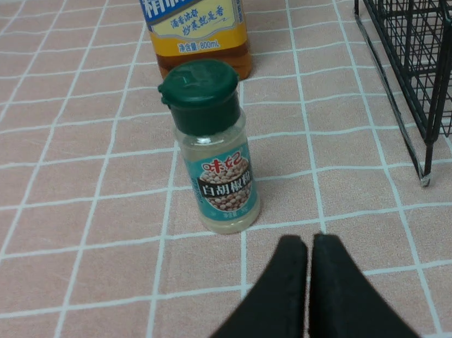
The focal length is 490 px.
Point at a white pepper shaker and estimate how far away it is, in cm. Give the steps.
Position in the image: (215, 148)
Endpoints: (182, 157), (246, 136)
Size in pixels = sqrt((246 - 182)^2 + (157 - 136)^2) = 67 px
True size: about 3.5 cm
Distance = focal length * true size / size in pixels = 490 * 3.5 / 67 = 25.6 cm
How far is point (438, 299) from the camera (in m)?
0.256
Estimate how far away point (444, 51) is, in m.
0.246
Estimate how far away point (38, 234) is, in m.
0.305
